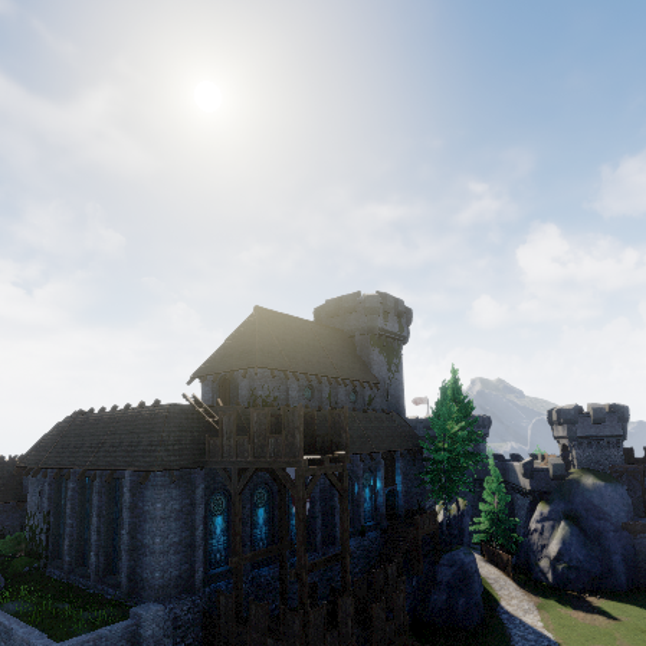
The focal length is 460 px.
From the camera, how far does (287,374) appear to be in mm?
32392

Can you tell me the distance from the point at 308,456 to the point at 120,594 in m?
11.4

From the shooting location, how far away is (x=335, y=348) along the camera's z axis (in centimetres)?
4094

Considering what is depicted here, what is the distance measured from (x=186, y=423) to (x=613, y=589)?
42279 mm

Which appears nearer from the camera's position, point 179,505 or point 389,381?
point 179,505

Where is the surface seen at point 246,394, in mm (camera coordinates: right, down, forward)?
(-5137, 5065, 30840)

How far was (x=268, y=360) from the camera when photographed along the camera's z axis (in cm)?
3184

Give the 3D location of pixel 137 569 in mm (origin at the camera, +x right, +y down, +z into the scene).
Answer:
(-8711, 11649, 20654)

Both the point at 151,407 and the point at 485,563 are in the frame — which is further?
the point at 485,563

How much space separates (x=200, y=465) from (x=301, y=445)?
6625 millimetres

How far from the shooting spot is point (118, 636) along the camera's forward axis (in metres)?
17.1

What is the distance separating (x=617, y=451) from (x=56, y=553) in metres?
52.7

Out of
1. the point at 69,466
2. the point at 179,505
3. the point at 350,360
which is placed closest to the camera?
the point at 179,505

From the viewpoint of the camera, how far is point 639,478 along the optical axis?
157ft

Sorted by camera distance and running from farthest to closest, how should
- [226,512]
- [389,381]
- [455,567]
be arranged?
[389,381], [455,567], [226,512]

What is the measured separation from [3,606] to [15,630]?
405cm

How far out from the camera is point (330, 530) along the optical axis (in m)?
29.3

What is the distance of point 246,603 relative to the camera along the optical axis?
22.3 metres

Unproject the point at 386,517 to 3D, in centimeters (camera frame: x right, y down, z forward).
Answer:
(524, 1626, 3648)

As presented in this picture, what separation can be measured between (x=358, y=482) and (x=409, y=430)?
10.5 meters

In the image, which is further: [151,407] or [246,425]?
[246,425]

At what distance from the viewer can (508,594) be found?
38457 mm

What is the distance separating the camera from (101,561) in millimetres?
22285
